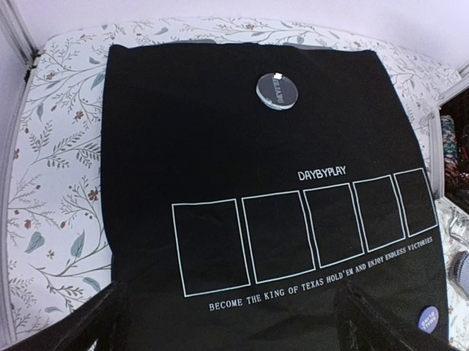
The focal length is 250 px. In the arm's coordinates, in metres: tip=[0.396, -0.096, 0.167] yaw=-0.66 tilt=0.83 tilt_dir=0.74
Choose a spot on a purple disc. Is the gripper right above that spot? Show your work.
Purple disc: at (429, 316)
Going straight down, the gripper lands at: (206, 278)
Offset right in the image ≈ 0.326 m
Offset up in the image ≈ -0.097 m
Image right, in the arm's axes = (cos(yaw), sin(yaw)) = (cos(-0.66), sin(-0.66)) = (0.790, -0.613)
Image up, in the arm's axes = (-sin(yaw), cos(yaw)) = (0.613, 0.790)
Move = offset right × image right + offset up × image up = 0.326 × (0.790, -0.613) + (-0.097) × (0.613, 0.790) = (0.198, -0.276) m
Target = tip + move = (0.396, -0.096) + (0.198, -0.276) = (0.594, -0.372) m
Distance to move = √(0.198² + (-0.276)²) = 0.340 m
Lined up (within 0.02 m)? 0.340 ≥ 0.02, so no
